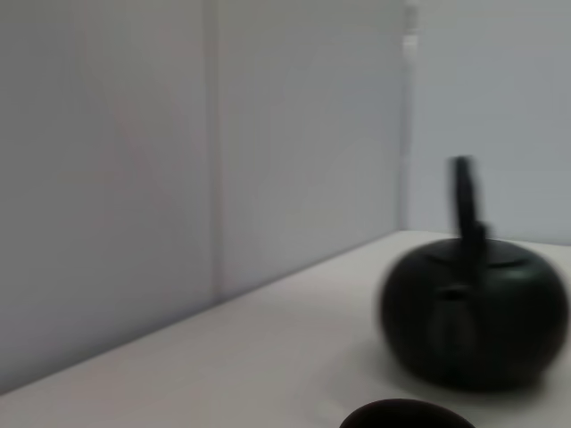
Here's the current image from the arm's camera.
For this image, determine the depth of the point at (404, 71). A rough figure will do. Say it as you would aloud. thirty-two inches
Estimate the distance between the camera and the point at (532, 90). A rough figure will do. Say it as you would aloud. twenty-eight inches
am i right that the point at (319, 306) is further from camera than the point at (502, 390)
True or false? true
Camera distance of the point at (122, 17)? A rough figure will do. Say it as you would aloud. eighteen inches
